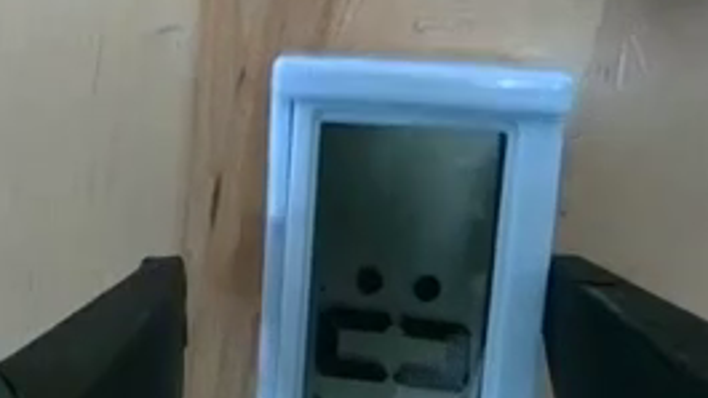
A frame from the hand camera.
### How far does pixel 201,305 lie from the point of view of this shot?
Roughly 117 mm from the viewpoint.

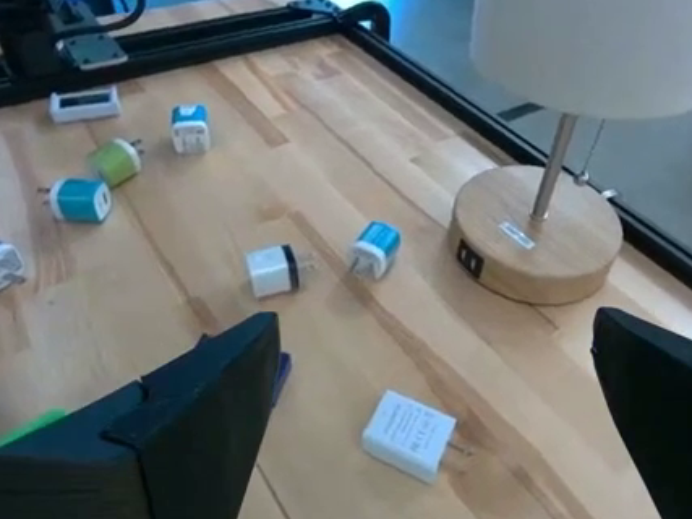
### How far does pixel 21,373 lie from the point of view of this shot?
Roughly 361 mm from the viewpoint.

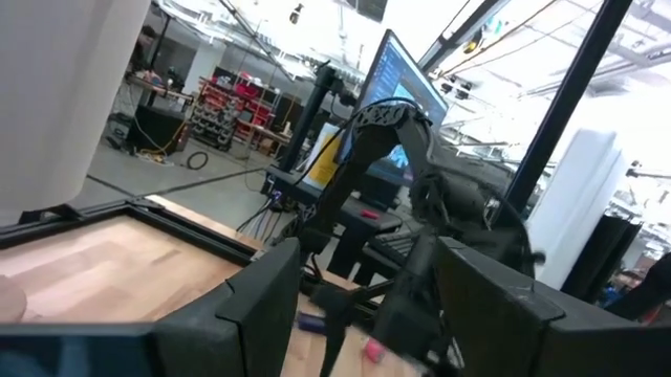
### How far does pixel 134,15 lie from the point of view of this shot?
Roughly 280 mm from the viewpoint.

